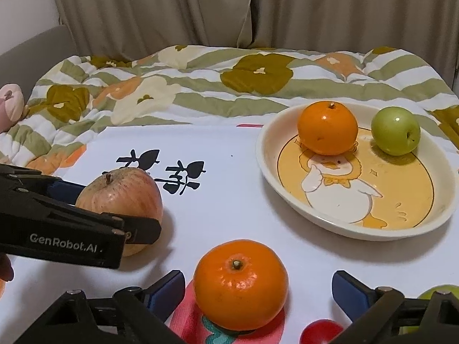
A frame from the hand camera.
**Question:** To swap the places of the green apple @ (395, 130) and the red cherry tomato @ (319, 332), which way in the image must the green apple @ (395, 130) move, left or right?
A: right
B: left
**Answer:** B

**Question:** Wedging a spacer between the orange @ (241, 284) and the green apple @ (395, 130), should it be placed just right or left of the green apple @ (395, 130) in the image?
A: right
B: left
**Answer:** B

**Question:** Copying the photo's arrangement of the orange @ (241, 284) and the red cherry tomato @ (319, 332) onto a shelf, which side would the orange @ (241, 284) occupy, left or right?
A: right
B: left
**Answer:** B

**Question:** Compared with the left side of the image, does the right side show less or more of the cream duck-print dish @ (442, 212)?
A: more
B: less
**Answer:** A

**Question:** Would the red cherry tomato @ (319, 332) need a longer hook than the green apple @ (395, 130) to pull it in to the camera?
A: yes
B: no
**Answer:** B

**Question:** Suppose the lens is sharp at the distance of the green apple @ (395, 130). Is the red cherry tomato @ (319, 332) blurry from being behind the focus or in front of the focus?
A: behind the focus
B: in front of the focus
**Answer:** B

